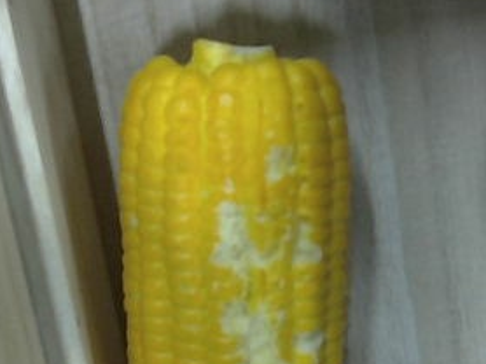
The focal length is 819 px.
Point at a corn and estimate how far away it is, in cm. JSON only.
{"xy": [235, 347], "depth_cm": 19.7}
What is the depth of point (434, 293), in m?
0.247
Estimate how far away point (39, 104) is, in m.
0.198
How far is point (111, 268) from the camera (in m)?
0.235
